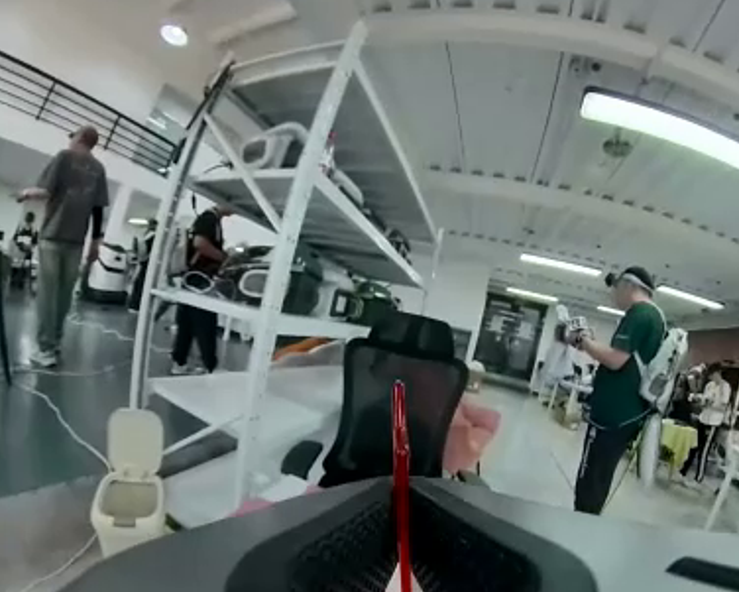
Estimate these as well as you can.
Depth order question: does point (x=238, y=339) come after point (x=170, y=469) going away from the camera? Yes or no? Yes.
Estimate how far from the lens point (x=309, y=229) is. A rough figure will do. About 1.4 meters.
At what distance from the camera does point (x=496, y=101) appear? A rough figure will do. About 2.0 meters.
Estimate depth: point (x=574, y=453). A rough figure will do. About 2.8 meters.
How far from the camera would you say point (x=456, y=75) is? A rough figure will do. About 1.8 meters.
How much distance separates the camera from point (x=331, y=329)? A rough figure will do. About 1.1 meters.
